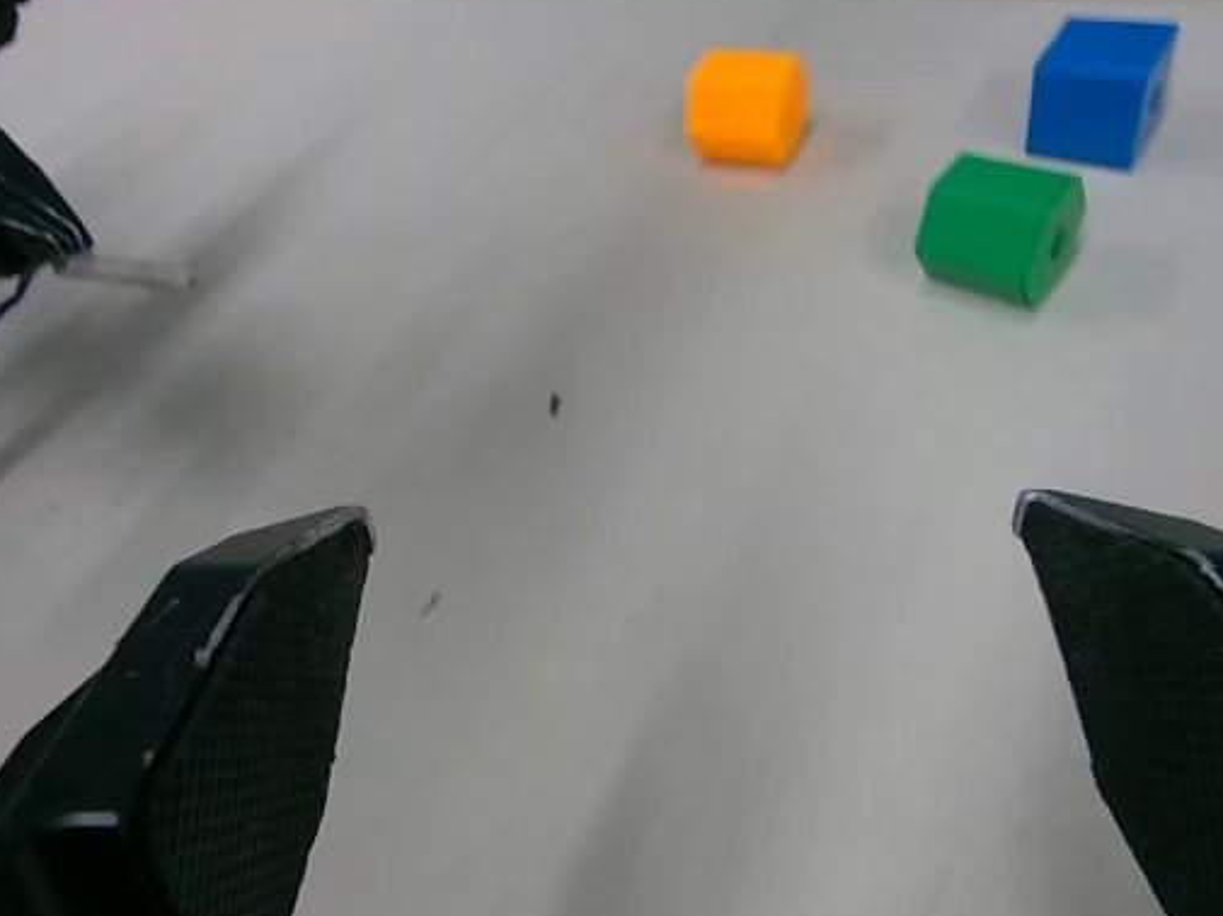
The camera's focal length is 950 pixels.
Width across the small blue plastic cube at pixel (1103, 78), please. In cm, please. -> 3.4 centimeters.
Next: the green block at pixel (1001, 224) or the orange-yellow block at pixel (747, 93), which is closer to the camera? -> The green block.
Exceeds 7 centimeters in width: the green block at pixel (1001, 224)? Yes or no? -> No.
Not the length, the width: how wide is the orange-yellow block at pixel (747, 93) (cm)? -> 3.6 centimeters.
